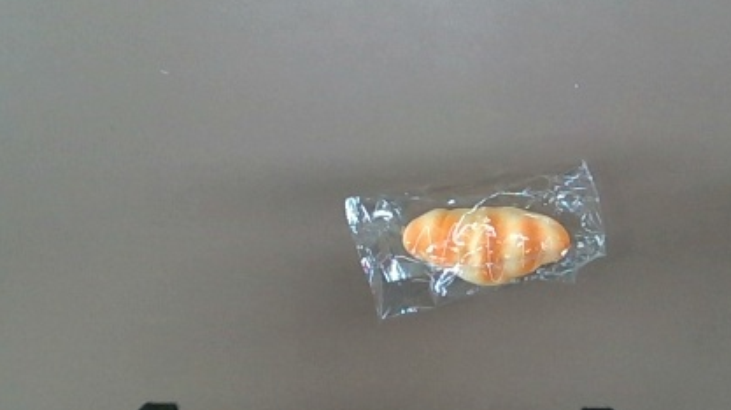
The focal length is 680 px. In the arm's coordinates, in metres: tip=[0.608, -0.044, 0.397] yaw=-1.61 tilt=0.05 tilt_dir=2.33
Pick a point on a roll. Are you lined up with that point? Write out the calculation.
Roll: at (484, 240)
Going straight down, the gripper lands at: (422, 131)
Gap right in the image ≈ 0.049 m
Gap up in the image ≈ -0.081 m
Image right, in the arm's axes = (cos(yaw), sin(yaw)) = (cos(-1.61), sin(-1.61)) = (-0.039, -0.999)
Image up, in the arm's axes = (-sin(yaw), cos(yaw)) = (0.999, -0.039)
Move = gap right × image right + gap up × image up = 0.049 × (-0.039, -0.999) + (-0.081) × (0.999, -0.039) = (-0.083, -0.046) m
Goal = tip + move = (0.608, -0.044) + (-0.083, -0.046) = (0.525, -0.090) m
Length of the move = √((-0.083)² + (-0.046)²) = 0.095 m
Lined up (within 0.02 m)? 0.095 ≥ 0.02, so no
